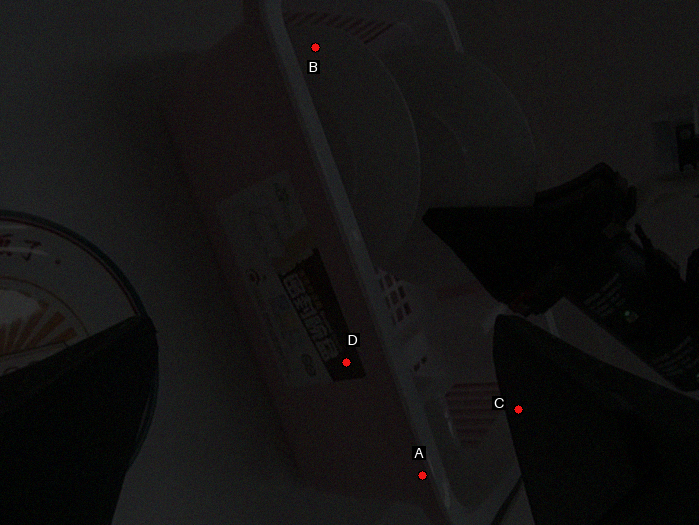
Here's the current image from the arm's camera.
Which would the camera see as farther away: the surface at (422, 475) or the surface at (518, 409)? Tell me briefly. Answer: The surface at (422, 475) is further.
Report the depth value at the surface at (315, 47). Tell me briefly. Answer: Estimated at 37.9 cm.
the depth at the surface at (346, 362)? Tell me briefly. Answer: I'd say 39.5 cm.
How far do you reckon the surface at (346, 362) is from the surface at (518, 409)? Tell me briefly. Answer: My estimate is 27.0 cm.
